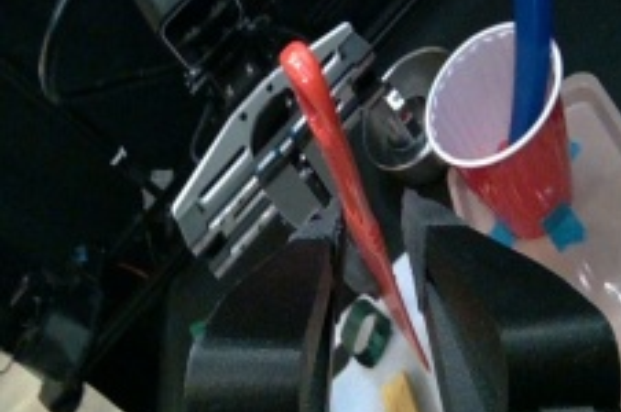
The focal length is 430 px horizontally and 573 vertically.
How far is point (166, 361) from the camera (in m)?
0.615
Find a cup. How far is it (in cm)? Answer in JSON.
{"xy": [471, 103], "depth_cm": 35.5}
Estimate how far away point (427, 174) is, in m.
0.432
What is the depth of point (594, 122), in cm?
36.5
